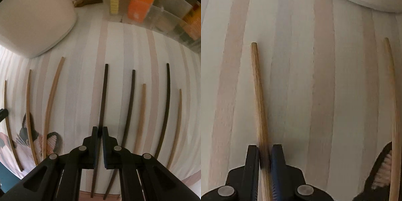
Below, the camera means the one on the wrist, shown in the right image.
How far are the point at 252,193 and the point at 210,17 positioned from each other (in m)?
0.127

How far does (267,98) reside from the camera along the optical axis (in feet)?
0.425

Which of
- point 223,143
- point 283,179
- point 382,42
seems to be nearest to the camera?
point 283,179

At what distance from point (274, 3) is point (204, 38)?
0.191 feet

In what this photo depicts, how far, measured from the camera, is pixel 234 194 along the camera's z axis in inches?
2.61

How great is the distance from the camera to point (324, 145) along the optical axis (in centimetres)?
12.9

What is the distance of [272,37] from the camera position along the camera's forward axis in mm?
136

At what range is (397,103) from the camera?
0.452ft

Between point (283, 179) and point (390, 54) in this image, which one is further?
point (390, 54)

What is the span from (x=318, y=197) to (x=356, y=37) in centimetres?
11.4

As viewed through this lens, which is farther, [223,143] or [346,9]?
[346,9]

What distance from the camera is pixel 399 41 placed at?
0.480 feet

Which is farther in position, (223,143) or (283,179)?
(223,143)

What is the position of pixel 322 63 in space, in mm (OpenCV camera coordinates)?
(15, -25, 137)

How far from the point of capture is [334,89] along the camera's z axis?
0.135 meters

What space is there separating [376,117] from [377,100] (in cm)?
1.2

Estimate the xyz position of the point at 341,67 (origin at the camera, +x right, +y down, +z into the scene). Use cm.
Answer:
(2.8, -2.3, 13.8)

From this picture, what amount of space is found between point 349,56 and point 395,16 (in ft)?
0.202

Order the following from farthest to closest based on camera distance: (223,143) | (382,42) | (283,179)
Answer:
(382,42)
(223,143)
(283,179)

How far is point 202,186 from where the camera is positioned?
117 mm

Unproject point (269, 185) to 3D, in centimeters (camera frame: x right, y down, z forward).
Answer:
(-1.9, 5.3, 11.8)

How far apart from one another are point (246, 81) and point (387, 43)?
4.28 inches

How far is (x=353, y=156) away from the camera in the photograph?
13.0 cm
